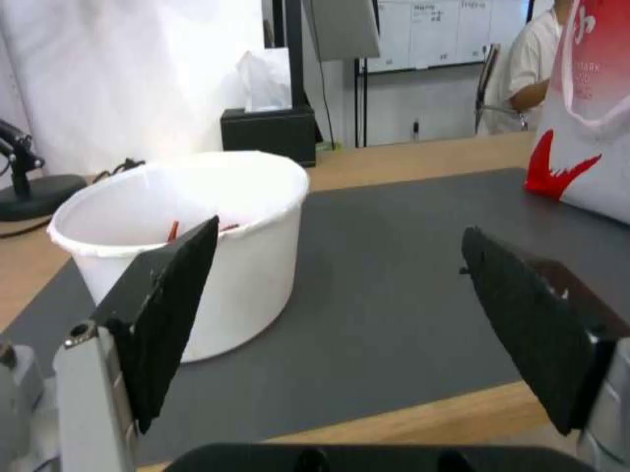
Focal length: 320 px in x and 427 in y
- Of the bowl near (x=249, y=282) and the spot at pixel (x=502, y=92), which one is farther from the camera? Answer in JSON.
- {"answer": "spot at pixel (x=502, y=92)"}
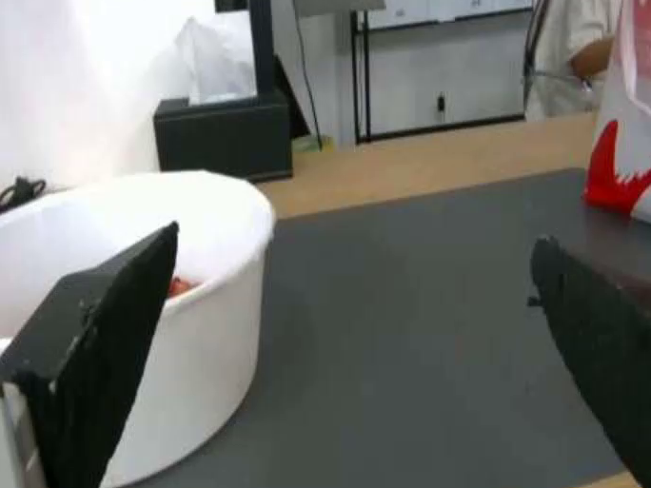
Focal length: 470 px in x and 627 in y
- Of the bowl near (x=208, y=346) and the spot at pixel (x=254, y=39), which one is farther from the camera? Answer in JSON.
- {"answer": "spot at pixel (x=254, y=39)"}
